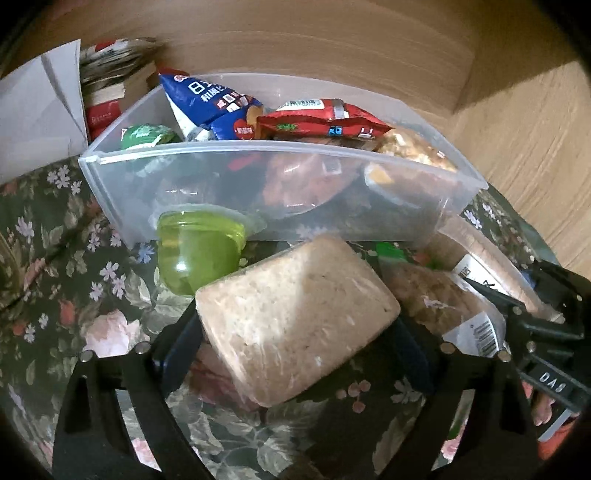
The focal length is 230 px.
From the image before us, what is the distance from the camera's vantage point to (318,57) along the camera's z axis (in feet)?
0.769

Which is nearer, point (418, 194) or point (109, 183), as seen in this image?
point (109, 183)

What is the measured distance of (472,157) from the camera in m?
0.302

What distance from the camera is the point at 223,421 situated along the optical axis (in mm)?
75

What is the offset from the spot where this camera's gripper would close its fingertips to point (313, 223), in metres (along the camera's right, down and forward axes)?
(0.011, -0.044, 0.007)

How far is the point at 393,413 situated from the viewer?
3.34 inches

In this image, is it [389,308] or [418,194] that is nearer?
[389,308]

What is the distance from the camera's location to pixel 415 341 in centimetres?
7.2

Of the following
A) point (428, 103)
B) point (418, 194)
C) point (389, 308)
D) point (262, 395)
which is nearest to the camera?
point (262, 395)

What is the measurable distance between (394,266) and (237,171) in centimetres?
10.9

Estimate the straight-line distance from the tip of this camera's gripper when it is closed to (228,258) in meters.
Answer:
0.049

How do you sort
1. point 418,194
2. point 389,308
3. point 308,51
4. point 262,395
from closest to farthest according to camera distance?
1. point 262,395
2. point 389,308
3. point 418,194
4. point 308,51

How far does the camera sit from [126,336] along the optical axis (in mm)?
91

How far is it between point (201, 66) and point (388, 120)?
248 millimetres

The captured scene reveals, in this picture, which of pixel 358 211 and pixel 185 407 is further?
pixel 358 211

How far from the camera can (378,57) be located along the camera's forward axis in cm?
23.8

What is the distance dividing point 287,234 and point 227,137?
2.80 inches

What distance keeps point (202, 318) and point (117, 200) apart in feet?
0.266

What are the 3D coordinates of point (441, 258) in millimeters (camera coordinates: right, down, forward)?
(105, 14, 139)

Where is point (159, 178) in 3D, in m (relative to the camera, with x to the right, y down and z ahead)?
(-0.064, -0.029, 0.091)

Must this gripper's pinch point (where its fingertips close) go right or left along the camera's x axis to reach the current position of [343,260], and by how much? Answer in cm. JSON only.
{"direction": "right", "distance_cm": 2.2}

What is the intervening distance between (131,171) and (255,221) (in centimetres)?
7.4

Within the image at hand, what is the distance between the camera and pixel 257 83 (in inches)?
7.25

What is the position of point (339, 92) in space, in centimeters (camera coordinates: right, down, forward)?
(4.7, -15.5, 20.0)

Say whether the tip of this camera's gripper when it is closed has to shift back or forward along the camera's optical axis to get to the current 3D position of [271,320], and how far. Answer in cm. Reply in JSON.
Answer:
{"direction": "back", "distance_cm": 4.9}

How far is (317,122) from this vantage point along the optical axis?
13.6 cm

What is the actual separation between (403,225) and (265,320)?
0.117 m
